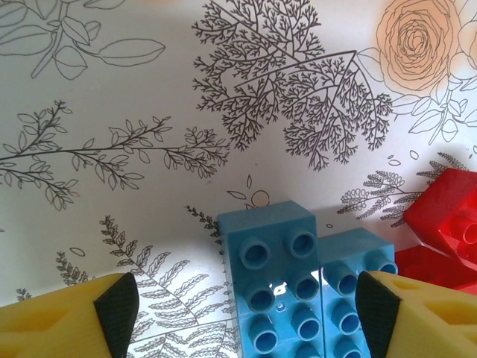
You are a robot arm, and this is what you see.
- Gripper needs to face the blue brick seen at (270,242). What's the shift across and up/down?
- Right: 0.8 cm, up: 1.1 cm.
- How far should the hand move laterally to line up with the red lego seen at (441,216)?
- Right: 8.1 cm.
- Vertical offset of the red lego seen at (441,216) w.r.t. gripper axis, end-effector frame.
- Up: 0.6 cm.
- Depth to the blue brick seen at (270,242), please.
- Approx. 9.5 cm.
